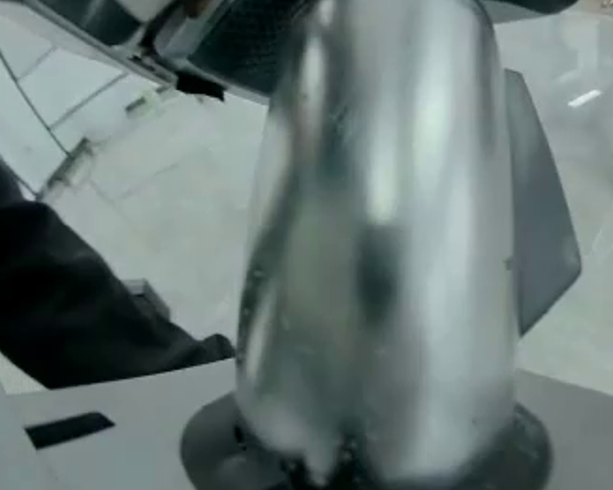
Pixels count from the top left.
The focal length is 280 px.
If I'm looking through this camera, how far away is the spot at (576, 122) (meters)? Approx. 0.496 m
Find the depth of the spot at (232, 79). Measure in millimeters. Approx. 86 mm
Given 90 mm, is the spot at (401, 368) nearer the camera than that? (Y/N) Y
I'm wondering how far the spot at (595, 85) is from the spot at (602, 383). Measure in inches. Approx. 38.3 in
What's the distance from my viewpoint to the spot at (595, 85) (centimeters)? Approx. 54.3 cm
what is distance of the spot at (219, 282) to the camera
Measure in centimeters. Approx. 67.2 cm
